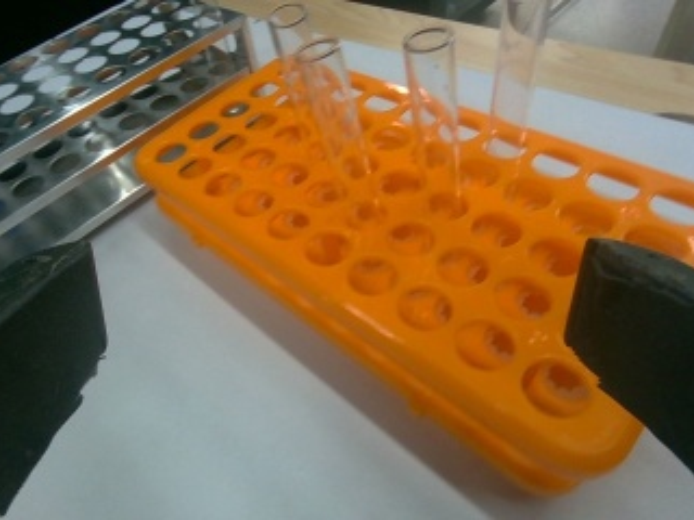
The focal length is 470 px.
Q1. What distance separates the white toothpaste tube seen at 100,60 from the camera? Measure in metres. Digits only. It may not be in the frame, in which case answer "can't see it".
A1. can't see it

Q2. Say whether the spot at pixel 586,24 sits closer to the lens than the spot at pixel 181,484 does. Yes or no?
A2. no

